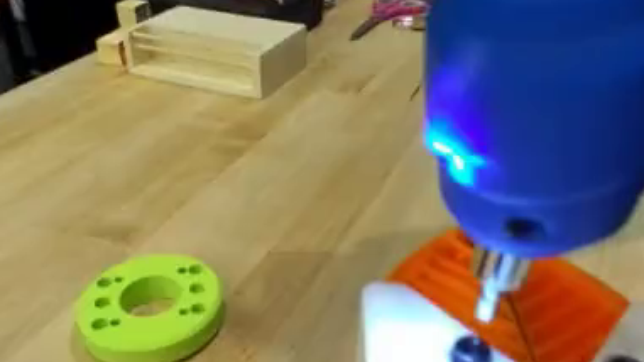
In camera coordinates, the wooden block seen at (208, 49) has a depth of seventy-one centimetres.
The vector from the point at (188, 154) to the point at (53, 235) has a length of fifteen centimetres.
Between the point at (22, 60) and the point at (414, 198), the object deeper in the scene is the point at (22, 60).
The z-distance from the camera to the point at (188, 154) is fifty-eight centimetres.
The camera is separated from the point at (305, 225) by forty-eight centimetres.
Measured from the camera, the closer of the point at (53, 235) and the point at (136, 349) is the point at (136, 349).
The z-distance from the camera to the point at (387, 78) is seventy-three centimetres.
